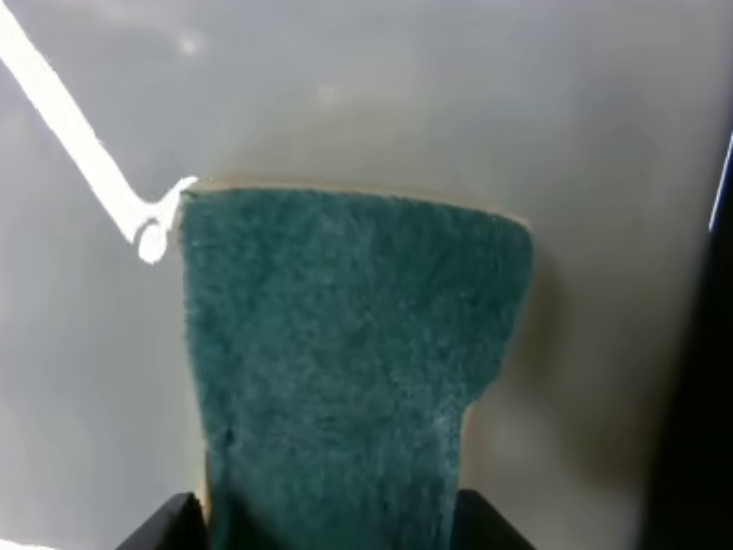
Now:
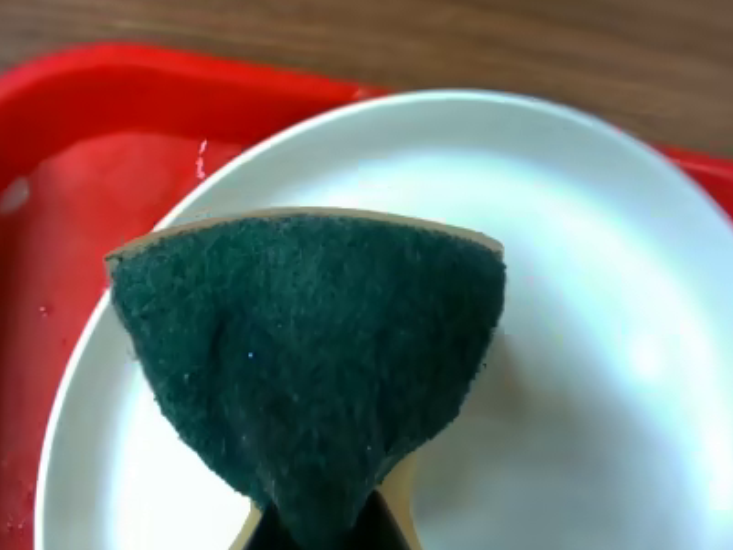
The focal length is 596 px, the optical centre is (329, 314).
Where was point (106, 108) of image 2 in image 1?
out of view
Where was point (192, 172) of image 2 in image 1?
out of view
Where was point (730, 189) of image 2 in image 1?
out of view
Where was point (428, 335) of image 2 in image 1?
moved
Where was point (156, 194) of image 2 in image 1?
out of view
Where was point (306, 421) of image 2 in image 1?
moved
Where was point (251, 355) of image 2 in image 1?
moved
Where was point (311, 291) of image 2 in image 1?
moved
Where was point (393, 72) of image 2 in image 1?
out of view
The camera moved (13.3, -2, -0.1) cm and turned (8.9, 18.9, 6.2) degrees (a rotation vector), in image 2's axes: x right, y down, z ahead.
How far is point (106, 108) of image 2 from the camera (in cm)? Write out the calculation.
Match in image 1: out of view, so can't triangulate
Depth ≈ 14.3 cm
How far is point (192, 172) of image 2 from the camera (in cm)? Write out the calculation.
Match in image 1: out of view, so can't triangulate
Depth ≈ 15.5 cm
